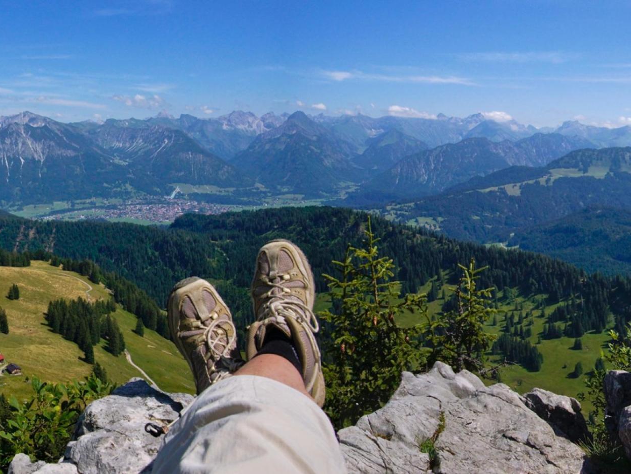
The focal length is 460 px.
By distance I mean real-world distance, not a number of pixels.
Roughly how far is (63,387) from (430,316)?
9531mm

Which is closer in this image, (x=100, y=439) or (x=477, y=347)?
(x=100, y=439)

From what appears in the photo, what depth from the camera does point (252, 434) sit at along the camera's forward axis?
286 centimetres

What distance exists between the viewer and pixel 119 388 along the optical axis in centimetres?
856

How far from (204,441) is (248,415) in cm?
31

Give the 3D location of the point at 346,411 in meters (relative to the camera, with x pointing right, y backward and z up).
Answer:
(0.77, -11.38, -4.31)

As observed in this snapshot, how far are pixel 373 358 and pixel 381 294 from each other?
1.67 m

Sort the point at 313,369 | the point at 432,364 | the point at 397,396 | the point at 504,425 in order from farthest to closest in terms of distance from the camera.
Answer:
1. the point at 432,364
2. the point at 397,396
3. the point at 504,425
4. the point at 313,369

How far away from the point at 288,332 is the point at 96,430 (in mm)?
3581

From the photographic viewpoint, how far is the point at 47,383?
27.3 feet

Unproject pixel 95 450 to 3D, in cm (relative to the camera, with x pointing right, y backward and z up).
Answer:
(-320, -668, -310)

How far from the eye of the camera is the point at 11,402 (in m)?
7.45

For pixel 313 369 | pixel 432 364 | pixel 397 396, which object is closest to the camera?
pixel 313 369

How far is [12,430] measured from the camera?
7807mm

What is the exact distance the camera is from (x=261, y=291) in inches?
365

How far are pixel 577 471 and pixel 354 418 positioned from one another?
5.99 m

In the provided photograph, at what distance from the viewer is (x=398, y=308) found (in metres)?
11.9

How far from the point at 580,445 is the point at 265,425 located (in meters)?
6.49

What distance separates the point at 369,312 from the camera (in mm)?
11739

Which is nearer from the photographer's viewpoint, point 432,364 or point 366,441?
point 366,441

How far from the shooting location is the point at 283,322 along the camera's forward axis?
682cm

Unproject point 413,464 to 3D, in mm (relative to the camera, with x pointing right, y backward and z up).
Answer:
(1352, -6389, -3155)

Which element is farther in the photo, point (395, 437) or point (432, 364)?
point (432, 364)
